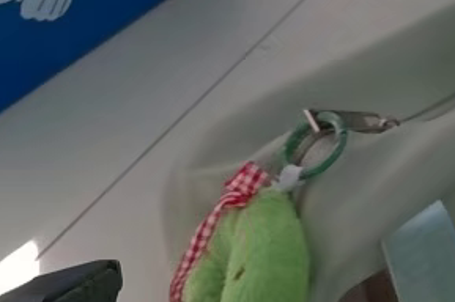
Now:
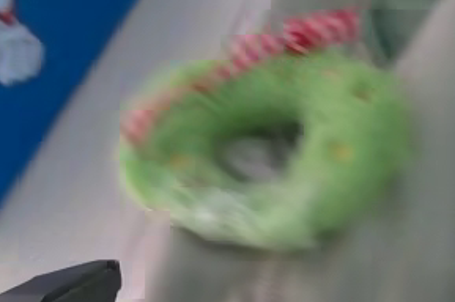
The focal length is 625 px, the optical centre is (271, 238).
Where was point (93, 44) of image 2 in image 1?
[115, 19]
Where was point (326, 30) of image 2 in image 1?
moved
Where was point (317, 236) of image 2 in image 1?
moved
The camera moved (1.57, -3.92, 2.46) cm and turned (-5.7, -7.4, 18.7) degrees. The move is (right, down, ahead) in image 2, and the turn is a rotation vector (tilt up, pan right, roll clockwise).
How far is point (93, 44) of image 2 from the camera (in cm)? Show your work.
Same point in image 1: (115, 19)
Lens distortion: small
Corrected for the turn = (115, 19) rotated by (5.7, 7.4, -18.7) degrees = (121, 6)
Disparity in y = 6 − 44 = -38 px
Pixels from centre = 6 − 238 = -232 px
Depth = (focal length × move down − pixels from centre × move ahead) ÷ disparity = (625 × (-3.92) − (-232) × 2.46) ÷ (-38) = (-2450 − (-570.72)) ÷ (-38) = -1879.28 ÷ (-38) = 49.5 cm
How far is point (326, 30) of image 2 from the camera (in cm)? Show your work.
Same point in image 1: it moved, so can't triangulate
Depth by eye ≈ 17.0 cm
